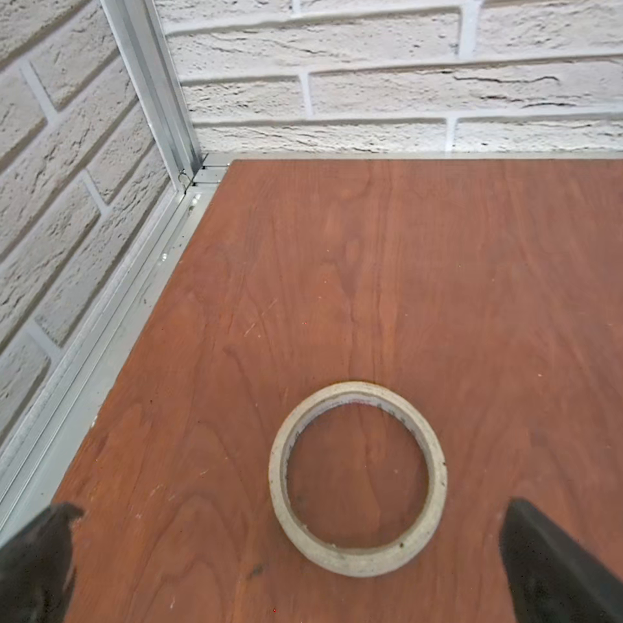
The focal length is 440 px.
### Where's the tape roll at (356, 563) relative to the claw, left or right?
My answer: right.

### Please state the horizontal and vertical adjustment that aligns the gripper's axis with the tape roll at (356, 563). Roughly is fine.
The gripper should go 3 cm right and 12 cm down.

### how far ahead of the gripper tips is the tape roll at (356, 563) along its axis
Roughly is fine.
Around 7 cm forward.

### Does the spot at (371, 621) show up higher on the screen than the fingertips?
No.

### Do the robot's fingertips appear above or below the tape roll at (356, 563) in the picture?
In the picture, the robot's fingertips are above the tape roll at (356, 563).

